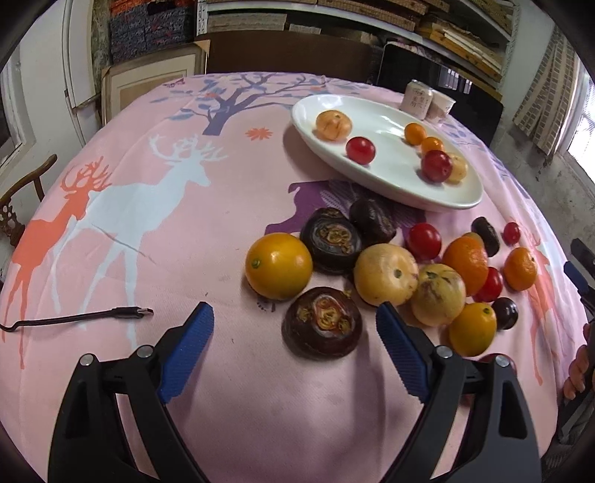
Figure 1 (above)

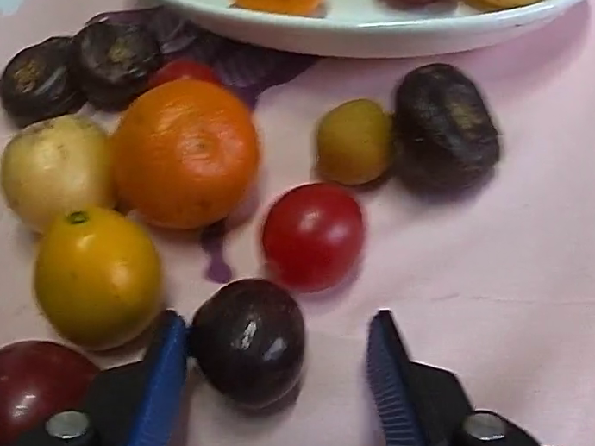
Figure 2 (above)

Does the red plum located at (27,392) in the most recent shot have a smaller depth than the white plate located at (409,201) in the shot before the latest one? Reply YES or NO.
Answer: YES
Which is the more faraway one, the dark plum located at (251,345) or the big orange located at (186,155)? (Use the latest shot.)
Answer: the big orange
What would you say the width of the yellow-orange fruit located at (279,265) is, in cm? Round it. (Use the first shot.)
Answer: about 4 cm
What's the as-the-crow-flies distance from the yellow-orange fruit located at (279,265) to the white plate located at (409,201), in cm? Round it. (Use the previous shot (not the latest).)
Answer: about 13 cm
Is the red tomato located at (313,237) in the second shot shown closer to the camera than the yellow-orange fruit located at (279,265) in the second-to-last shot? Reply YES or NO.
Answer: NO
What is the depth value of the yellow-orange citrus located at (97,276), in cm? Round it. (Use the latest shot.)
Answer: about 12 cm
